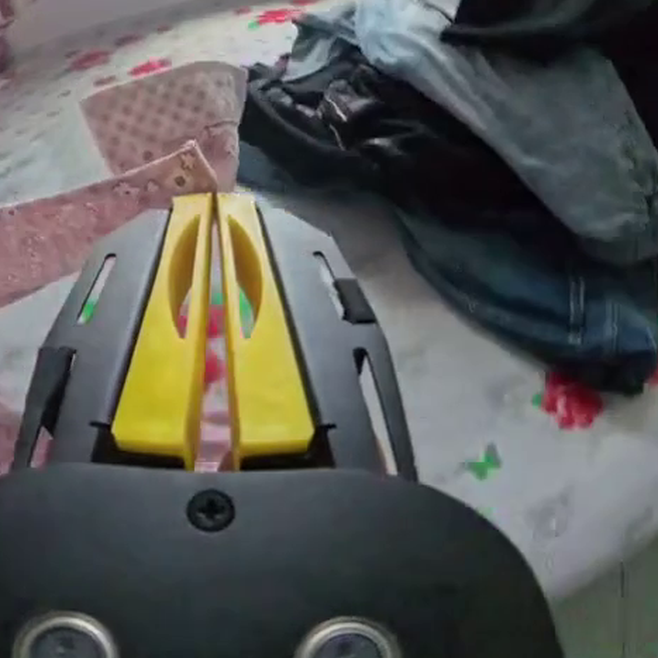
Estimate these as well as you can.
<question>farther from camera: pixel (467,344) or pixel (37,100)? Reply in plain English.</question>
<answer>The more distant is pixel (37,100).</answer>
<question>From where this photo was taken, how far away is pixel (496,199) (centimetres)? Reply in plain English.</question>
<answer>The depth is 44.1 cm.</answer>
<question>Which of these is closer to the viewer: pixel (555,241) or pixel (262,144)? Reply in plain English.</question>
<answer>The nearer one is pixel (555,241).</answer>
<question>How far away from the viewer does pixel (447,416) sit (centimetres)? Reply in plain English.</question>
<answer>Depth: 39.5 cm.</answer>
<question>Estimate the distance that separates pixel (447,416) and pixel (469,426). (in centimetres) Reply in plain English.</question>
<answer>2.4 cm or so.</answer>
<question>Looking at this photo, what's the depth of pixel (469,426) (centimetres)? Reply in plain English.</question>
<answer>38.9 cm, roughly.</answer>
